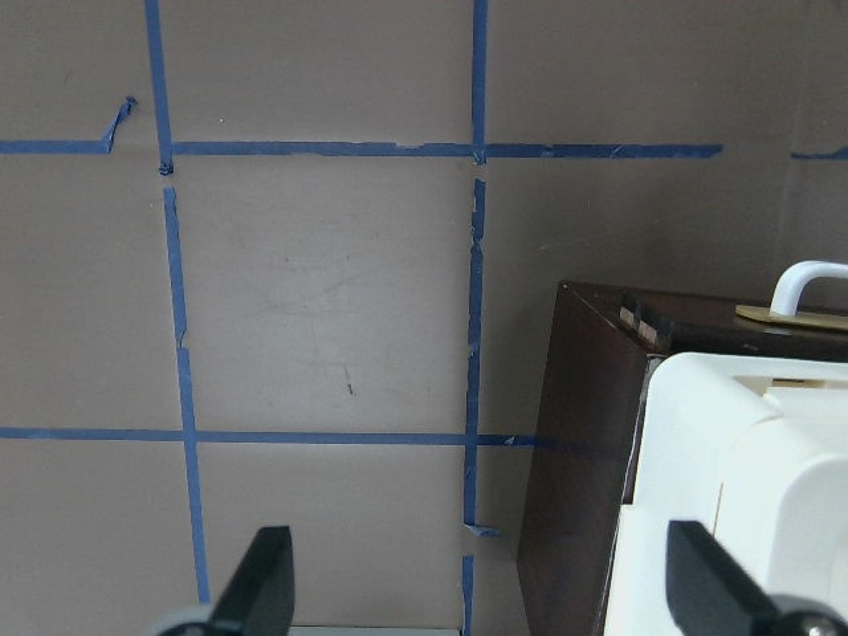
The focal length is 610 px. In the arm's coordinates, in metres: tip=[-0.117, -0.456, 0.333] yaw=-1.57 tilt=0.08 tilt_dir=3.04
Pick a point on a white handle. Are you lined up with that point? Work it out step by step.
White handle: pixel (802, 272)
Spot straight below the gripper: (449, 310)
Error right in the picture ≈ 0.196 m
Error up in the picture ≈ 0.043 m
Picture right, in the arm's axes = (cos(yaw), sin(yaw)) = (cos(-1.57), sin(-1.57)) = (0.001, -1.000)
Picture up, in the arm's axes = (-sin(yaw), cos(yaw)) = (1.000, 0.001)
Move = error right · picture right + error up · picture up = 0.196 · (0.001, -1.000) + 0.043 · (1.000, 0.001) = (0.043, -0.196) m
New position = tip + move = (-0.117, -0.456) + (0.043, -0.196) = (-0.074, -0.652) m
Distance to move = √(0.043² + (-0.196)²) = 0.201 m
Lined up (within 0.02 m)? 0.201 ≥ 0.02, so no
